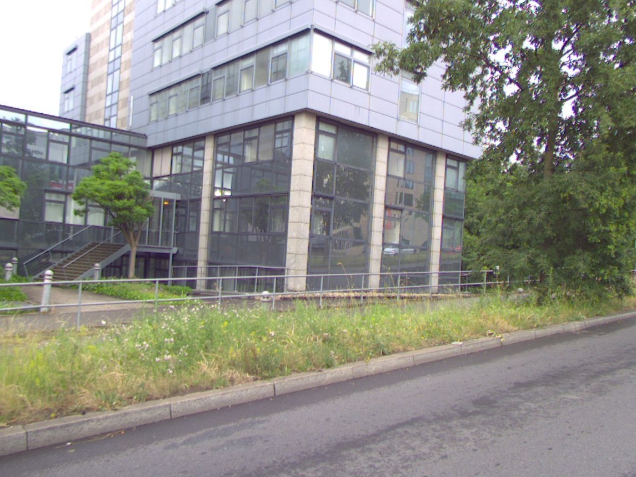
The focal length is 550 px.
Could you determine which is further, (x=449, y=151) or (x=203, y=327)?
(x=449, y=151)

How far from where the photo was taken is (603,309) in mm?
12544

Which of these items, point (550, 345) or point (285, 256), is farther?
point (285, 256)

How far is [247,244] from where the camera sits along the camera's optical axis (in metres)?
27.0

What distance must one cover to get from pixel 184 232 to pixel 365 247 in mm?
11010

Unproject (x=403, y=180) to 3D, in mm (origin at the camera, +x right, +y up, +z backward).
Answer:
(4328, 2886, -29026)

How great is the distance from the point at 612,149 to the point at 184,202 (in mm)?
23092

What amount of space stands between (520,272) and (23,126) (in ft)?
90.6

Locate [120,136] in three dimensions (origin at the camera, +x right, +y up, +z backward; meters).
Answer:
(-12.27, 6.10, -33.39)

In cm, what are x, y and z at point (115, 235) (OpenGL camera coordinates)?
(-1256, 19, -3325)

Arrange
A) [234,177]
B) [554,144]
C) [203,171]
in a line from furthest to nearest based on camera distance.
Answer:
[203,171] > [234,177] > [554,144]

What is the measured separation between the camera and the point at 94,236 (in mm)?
32329

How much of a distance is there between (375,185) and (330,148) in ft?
11.4

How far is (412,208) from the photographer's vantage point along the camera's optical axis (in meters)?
29.7

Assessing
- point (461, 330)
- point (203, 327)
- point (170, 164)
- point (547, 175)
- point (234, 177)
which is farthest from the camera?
point (170, 164)

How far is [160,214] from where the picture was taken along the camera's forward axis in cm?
3092

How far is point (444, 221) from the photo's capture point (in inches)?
1245

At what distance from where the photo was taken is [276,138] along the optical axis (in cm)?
2570

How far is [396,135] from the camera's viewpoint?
28436 mm

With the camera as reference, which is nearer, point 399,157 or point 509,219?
point 509,219

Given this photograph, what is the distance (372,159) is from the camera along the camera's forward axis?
2743 cm

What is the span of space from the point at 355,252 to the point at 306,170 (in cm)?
486

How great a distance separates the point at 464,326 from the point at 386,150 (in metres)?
19.5
